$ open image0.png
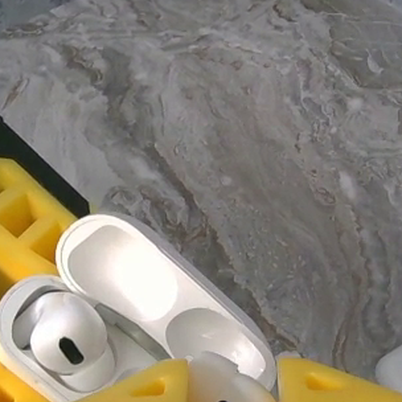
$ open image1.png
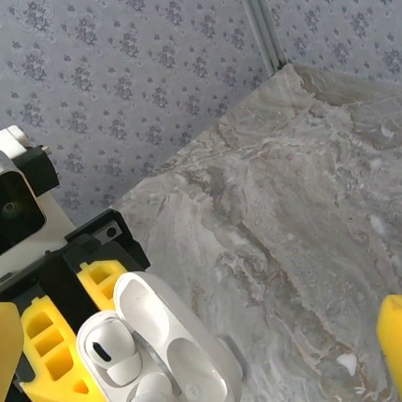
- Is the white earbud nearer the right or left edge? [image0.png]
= left
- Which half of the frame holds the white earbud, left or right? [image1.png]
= left
